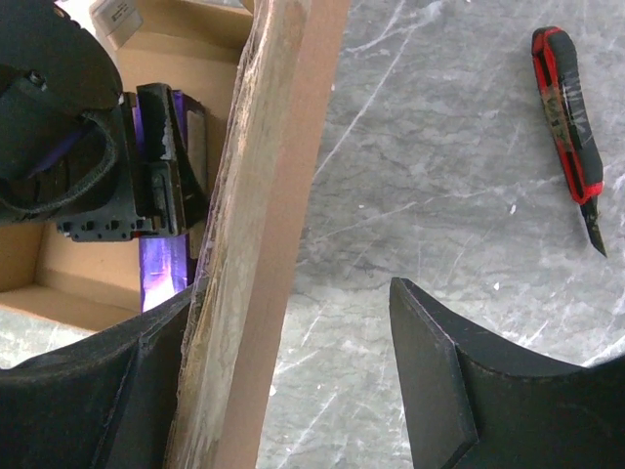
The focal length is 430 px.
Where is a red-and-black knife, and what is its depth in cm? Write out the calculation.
Pixel: (552, 46)
Endpoints: (547, 27), (599, 251)
Span in the image = sqrt((599 - 547)^2 + (251 - 27)^2) = 230 px
Real span: about 18.4 cm
Distance from the camera = focal length * real span / span in the image = 430 * 18.4 / 230 = 34.4 cm
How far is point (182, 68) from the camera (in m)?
0.382
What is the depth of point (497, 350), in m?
0.081
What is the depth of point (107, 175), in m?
0.252
